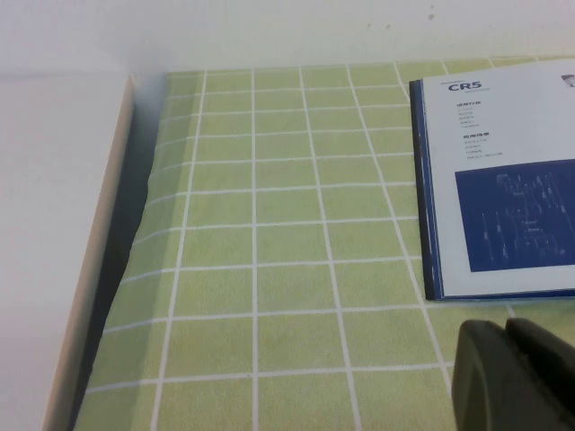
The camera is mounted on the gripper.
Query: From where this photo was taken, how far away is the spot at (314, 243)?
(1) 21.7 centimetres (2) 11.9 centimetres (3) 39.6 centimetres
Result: (3)
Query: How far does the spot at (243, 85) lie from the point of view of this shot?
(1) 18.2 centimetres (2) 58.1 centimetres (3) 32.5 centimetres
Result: (2)
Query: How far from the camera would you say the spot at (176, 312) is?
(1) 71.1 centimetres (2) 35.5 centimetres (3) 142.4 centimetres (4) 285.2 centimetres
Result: (2)
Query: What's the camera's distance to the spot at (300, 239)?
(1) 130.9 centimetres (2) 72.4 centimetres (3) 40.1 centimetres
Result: (3)
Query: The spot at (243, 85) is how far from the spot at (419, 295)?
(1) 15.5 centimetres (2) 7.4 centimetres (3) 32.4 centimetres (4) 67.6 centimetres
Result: (3)
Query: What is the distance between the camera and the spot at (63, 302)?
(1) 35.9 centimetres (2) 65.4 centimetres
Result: (1)
